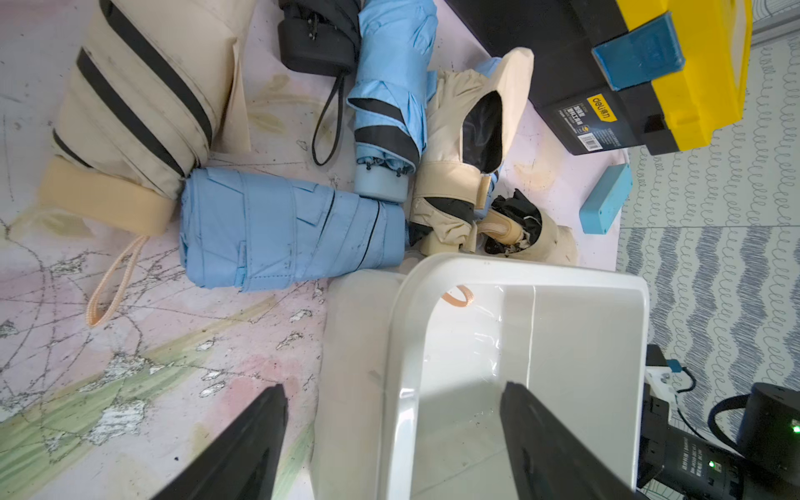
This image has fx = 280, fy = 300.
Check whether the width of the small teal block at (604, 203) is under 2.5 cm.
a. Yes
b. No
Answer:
b
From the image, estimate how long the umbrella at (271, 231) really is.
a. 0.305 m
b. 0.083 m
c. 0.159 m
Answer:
c
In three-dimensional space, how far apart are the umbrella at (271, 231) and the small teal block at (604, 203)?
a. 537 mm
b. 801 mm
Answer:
a
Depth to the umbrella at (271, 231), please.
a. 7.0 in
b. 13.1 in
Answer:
a
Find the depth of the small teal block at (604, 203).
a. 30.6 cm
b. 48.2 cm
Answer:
b
